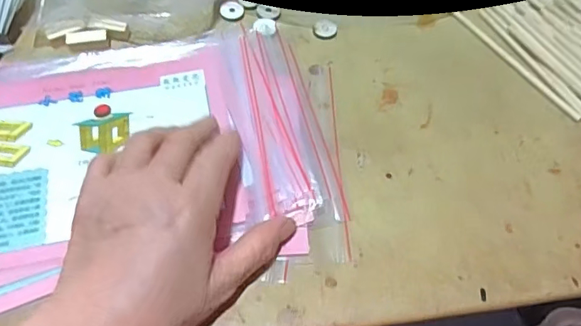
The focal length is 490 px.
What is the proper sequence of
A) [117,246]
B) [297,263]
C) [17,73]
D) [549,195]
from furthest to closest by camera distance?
[17,73] → [549,195] → [297,263] → [117,246]

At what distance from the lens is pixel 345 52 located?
38.7 cm

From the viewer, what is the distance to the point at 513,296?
0.29 metres

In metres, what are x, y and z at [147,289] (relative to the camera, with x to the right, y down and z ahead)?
(-0.069, 0.061, 0.234)

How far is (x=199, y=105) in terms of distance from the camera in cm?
34.7

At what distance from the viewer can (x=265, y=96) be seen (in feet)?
1.13

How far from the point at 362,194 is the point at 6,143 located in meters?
0.24

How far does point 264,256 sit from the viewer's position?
27.6 cm

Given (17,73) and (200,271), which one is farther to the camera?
(17,73)

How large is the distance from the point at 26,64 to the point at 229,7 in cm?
16.2

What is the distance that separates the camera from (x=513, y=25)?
15.59 inches

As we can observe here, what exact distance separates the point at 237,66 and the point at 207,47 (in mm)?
34

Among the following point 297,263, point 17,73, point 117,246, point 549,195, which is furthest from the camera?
point 17,73

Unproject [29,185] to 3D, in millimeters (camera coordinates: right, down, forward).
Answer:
(-166, 14, 310)

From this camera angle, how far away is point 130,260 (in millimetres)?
238

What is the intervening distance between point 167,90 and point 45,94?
0.09 metres

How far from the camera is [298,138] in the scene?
327 millimetres

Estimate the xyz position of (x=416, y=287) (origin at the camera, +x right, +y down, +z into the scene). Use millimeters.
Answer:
(74, 73, 286)

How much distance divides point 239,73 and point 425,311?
205 millimetres

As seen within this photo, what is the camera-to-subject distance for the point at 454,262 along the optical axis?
0.969 feet

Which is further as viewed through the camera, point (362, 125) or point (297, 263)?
point (362, 125)

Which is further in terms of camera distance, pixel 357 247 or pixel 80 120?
pixel 80 120

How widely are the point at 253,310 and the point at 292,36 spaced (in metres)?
0.22
